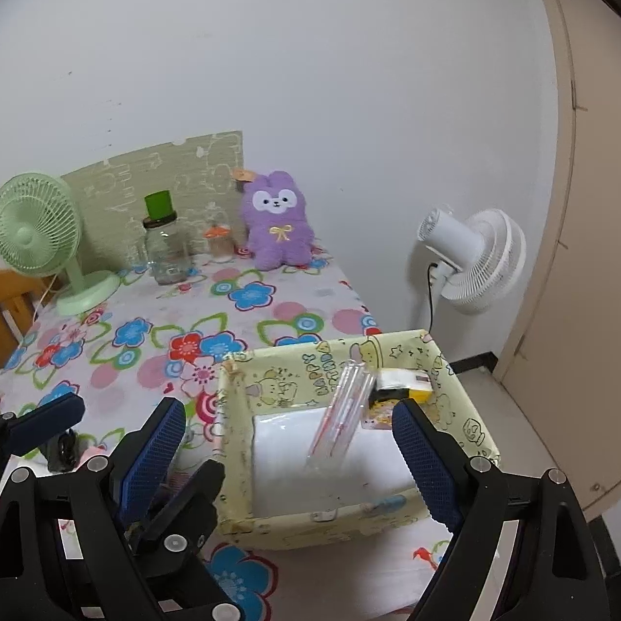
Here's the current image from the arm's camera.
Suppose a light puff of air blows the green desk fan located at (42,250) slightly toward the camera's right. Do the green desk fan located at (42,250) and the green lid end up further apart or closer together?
Closer together
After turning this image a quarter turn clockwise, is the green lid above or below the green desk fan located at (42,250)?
Below
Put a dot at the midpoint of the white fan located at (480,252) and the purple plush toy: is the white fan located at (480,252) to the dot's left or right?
Right
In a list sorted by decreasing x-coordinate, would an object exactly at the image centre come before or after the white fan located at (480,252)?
After
